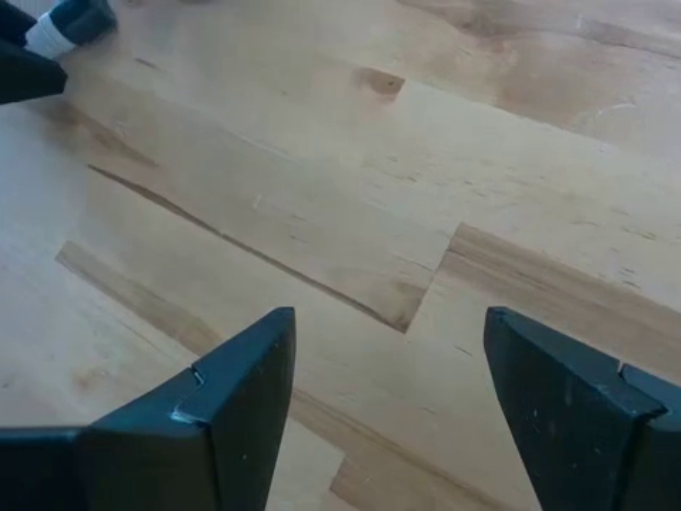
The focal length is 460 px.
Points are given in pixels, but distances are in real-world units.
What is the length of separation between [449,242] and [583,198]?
0.153 ft

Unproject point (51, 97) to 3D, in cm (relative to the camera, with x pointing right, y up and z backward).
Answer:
(-14.5, 7.9, -23.5)

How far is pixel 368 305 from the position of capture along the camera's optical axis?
0.164m

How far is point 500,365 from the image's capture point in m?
0.098

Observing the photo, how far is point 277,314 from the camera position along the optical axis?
10.2cm

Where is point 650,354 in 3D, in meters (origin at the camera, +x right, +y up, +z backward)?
(0.094, -0.030, -0.135)

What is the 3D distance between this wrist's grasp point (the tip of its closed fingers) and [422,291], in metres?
0.053

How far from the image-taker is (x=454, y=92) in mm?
173

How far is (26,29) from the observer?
0.226 meters

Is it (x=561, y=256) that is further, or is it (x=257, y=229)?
(x=257, y=229)

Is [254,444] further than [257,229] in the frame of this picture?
No

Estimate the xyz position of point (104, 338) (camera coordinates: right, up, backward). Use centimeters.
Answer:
(-9.7, -3.4, -19.3)

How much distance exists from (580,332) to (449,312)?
0.136 ft

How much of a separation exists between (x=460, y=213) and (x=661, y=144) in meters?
0.069

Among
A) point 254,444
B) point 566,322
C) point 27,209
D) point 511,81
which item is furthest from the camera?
point 27,209

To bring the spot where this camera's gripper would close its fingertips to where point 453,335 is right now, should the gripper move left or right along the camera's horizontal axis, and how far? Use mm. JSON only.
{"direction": "right", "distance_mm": 23}

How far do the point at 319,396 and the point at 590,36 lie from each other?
161 millimetres

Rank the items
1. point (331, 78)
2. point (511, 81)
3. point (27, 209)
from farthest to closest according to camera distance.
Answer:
point (27, 209)
point (331, 78)
point (511, 81)

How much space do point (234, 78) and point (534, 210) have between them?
138mm

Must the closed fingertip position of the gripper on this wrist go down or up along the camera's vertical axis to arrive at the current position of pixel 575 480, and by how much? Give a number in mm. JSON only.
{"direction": "down", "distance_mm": 18}

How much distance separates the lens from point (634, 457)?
2.33 inches

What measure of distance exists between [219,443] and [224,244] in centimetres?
13.3

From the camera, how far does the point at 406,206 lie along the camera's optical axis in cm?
16.8

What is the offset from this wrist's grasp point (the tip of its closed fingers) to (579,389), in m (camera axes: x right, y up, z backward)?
(0.022, -0.002, 0.039)

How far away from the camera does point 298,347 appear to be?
0.168m

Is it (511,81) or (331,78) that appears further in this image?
(331,78)

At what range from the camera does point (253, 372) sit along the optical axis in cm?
7.4
